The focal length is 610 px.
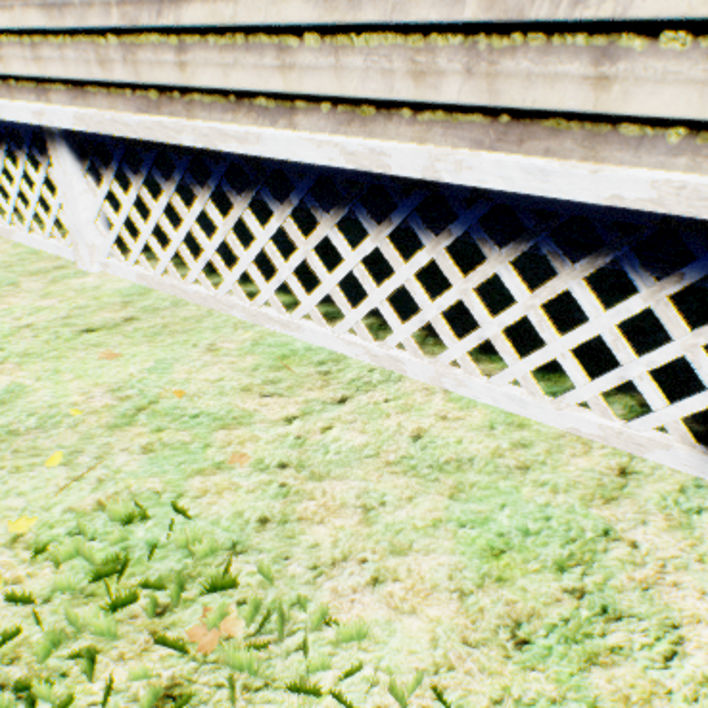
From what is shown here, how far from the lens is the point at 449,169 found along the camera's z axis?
2319 mm

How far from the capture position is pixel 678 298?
3.94 metres

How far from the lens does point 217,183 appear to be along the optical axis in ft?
11.1

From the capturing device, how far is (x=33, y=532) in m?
2.06

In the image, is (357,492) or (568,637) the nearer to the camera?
(568,637)

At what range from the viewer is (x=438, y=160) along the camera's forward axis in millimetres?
2333

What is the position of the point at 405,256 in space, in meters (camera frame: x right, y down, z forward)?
(0.39, -0.73, 4.73)

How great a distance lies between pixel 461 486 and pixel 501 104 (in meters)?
1.38

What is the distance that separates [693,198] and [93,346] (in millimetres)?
2887

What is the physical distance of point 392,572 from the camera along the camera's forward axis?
190 cm

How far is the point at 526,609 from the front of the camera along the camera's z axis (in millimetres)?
1772

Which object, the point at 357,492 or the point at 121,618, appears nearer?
the point at 121,618

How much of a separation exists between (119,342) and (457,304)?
6.61ft

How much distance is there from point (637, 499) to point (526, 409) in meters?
0.62

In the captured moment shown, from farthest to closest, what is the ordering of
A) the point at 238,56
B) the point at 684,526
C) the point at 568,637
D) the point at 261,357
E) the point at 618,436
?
the point at 261,357, the point at 238,56, the point at 618,436, the point at 684,526, the point at 568,637

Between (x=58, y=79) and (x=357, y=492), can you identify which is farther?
(x=58, y=79)

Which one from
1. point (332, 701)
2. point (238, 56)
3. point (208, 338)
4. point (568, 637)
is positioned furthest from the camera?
point (208, 338)

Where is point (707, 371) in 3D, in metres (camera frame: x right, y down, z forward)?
(1.27, 0.07, 2.21)

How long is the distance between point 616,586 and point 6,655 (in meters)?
1.78

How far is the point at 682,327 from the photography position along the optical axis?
7.25 feet

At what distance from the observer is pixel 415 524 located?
2.09m

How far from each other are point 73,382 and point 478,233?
6.68 feet

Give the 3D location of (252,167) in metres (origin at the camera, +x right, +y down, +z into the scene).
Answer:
(-0.52, -0.94, 3.22)
